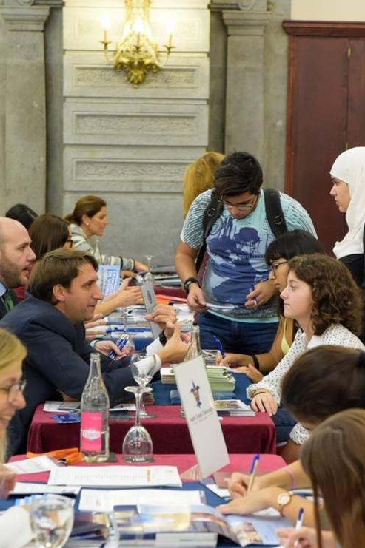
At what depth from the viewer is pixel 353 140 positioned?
8897mm

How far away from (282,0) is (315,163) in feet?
4.08

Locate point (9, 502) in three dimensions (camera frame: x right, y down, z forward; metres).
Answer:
(-0.41, 0.54, 2.76)

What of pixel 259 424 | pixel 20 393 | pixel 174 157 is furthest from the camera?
pixel 174 157

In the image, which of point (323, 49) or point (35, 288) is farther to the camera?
point (323, 49)

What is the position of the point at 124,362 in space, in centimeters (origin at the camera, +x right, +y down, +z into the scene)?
(-22, 34, 445)

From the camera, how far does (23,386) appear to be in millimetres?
2580

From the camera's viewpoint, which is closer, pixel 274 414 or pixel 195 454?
pixel 195 454

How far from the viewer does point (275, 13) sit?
28.6 feet

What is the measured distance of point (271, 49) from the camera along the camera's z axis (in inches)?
345

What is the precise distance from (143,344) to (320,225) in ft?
12.6

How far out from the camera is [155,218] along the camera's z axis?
8.26m

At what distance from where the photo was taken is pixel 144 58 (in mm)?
8066

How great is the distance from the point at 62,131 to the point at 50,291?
4661 millimetres

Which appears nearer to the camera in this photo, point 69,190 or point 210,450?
point 210,450

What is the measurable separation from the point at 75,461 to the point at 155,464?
0.72 feet

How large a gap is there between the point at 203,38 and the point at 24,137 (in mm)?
1551

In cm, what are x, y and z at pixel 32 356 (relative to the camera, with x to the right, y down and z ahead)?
(-50, 28, 392)

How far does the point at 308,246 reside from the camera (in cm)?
464

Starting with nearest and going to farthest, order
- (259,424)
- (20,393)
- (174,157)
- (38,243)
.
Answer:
(20,393) < (259,424) < (38,243) < (174,157)

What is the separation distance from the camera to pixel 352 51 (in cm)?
883

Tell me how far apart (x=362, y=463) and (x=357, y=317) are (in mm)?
1778

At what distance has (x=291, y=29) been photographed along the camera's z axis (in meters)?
8.74
